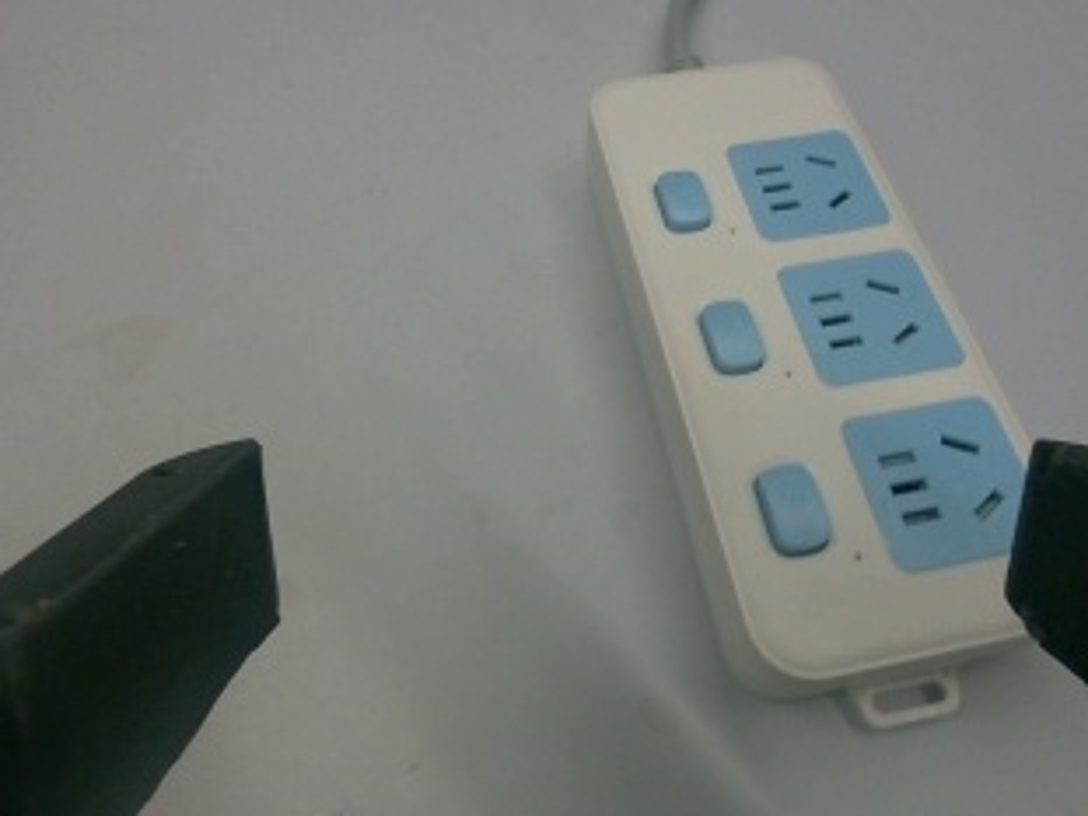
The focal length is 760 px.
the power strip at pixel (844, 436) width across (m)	0.073
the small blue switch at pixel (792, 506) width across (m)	0.012
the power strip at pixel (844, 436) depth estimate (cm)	15.9
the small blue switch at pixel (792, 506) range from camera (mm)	151
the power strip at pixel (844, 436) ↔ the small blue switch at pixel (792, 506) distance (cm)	2.1
